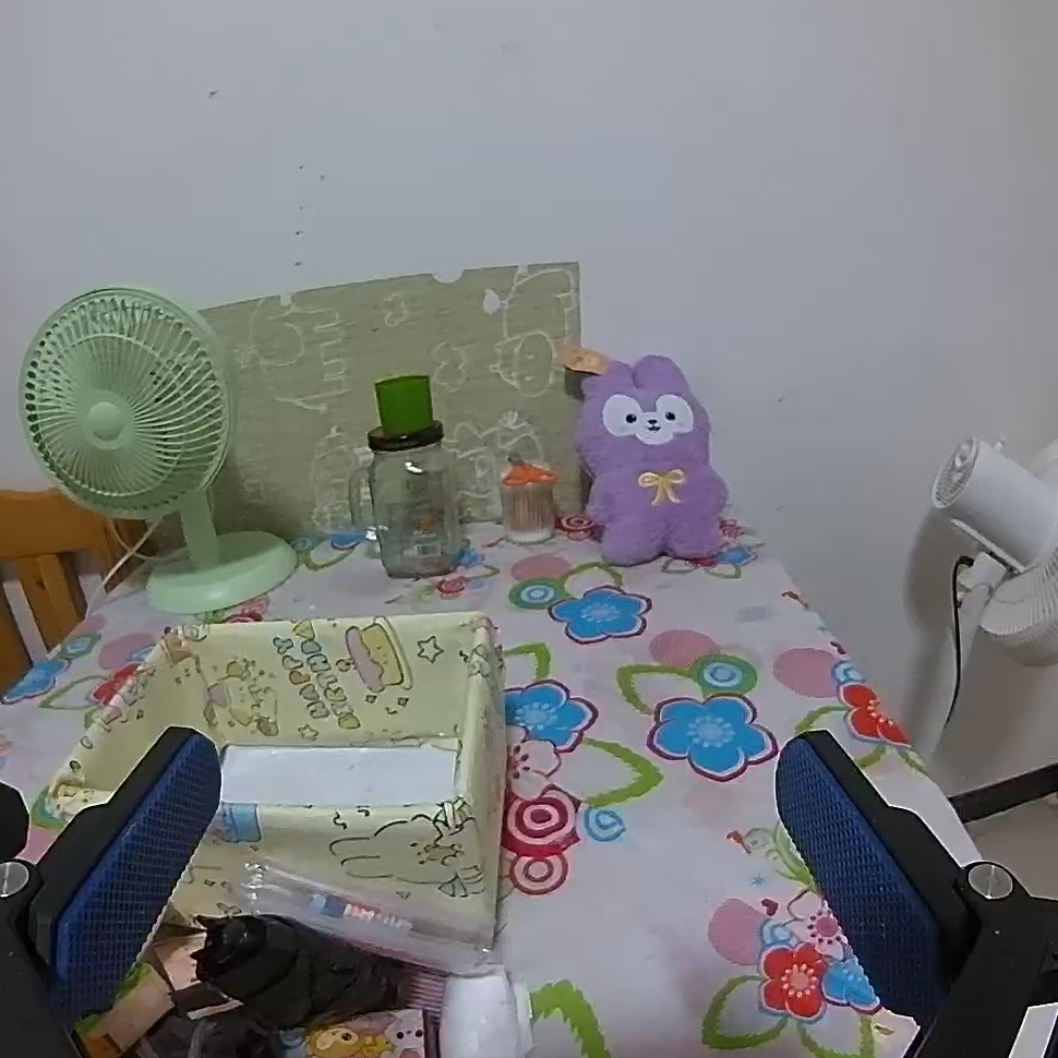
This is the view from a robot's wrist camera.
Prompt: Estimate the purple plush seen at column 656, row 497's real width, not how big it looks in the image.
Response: I'd estimate 11.7 centimetres.

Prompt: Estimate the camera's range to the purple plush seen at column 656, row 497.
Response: Roughly 60.5 centimetres from the viewpoint.

